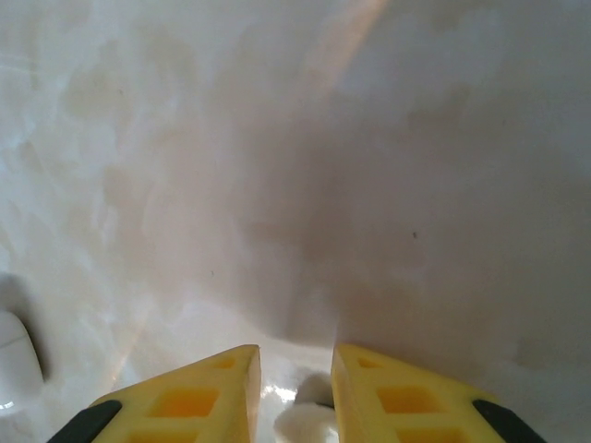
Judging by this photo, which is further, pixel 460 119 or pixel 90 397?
pixel 90 397

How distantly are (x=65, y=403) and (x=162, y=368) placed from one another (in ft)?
0.242

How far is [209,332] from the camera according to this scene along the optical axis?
0.111 metres

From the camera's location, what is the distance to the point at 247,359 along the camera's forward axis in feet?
0.263

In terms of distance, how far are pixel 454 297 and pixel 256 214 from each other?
5.1 cm

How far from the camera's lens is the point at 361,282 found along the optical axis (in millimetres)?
85

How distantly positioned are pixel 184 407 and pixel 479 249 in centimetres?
6.7

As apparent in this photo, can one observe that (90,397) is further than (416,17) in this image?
Yes

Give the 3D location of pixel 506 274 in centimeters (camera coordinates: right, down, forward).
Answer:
(4.2, 1.0, 7.1)

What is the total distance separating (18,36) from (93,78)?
4.0 centimetres

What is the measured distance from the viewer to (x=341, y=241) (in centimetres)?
8.6

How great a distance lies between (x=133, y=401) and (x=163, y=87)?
0.259 feet

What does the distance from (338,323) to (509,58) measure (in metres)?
0.066

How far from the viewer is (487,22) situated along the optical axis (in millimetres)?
65

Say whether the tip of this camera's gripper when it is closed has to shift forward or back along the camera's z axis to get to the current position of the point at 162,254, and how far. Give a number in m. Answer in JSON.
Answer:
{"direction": "forward", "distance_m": 0.020}

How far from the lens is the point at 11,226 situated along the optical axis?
15.1 centimetres

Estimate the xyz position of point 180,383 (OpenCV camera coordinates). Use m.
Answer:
(-0.023, 0.031, 0.071)

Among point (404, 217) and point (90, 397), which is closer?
point (404, 217)

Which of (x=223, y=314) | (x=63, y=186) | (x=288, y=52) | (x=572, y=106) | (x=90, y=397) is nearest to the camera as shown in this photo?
(x=572, y=106)

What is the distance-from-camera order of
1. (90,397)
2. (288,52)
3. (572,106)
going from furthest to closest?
(90,397)
(288,52)
(572,106)

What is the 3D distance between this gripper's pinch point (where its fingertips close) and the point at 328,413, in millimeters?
15

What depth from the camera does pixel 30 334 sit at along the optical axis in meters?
0.162

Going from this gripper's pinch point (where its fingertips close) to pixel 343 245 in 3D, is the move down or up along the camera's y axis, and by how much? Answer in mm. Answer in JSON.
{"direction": "up", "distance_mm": 31}

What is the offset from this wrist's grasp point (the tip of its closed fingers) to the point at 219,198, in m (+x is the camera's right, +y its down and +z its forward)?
(-0.021, -0.043, 0.006)

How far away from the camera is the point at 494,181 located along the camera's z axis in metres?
0.069

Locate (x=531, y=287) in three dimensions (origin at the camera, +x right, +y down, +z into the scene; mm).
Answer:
(46, 12, 70)

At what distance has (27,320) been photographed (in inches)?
6.32
